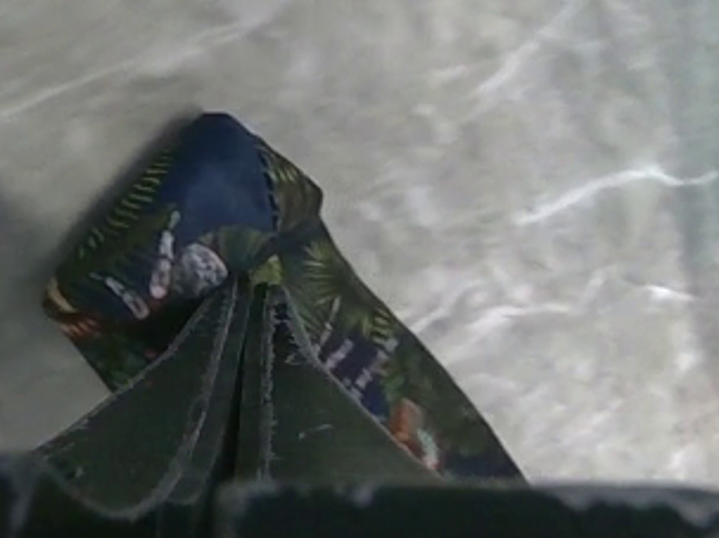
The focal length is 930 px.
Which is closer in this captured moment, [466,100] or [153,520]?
[153,520]

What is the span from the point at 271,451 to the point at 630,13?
0.482 feet

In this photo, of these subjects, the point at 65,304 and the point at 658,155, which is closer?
the point at 65,304

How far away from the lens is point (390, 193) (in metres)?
0.173

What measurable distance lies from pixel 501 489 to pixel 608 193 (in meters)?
0.188

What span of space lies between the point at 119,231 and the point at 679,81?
0.139 metres

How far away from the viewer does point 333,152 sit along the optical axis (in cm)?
16.2

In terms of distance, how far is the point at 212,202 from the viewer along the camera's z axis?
137 mm

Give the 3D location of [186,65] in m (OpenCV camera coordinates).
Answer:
(-0.026, -0.031, 0.138)

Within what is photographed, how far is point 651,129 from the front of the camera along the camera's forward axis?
21.5cm

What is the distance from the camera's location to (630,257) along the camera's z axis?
0.753 feet

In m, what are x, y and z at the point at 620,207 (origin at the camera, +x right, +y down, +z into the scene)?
(0.060, -0.015, 0.219)

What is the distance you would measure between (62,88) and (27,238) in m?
0.023

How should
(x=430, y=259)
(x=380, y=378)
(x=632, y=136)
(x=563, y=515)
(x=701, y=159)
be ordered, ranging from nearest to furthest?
(x=563, y=515)
(x=380, y=378)
(x=430, y=259)
(x=632, y=136)
(x=701, y=159)

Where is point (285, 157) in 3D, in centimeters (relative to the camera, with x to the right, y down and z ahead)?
(-1.3, -1.9, 15.6)

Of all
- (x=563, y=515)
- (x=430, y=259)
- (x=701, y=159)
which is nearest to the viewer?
(x=563, y=515)

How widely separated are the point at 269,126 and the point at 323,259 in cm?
2.5

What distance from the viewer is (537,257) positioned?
208 millimetres

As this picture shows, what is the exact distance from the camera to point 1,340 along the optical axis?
13.7 cm

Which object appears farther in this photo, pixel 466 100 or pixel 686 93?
pixel 686 93

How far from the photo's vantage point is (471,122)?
0.179 m

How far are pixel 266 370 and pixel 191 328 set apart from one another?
20 millimetres

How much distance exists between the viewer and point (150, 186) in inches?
5.35
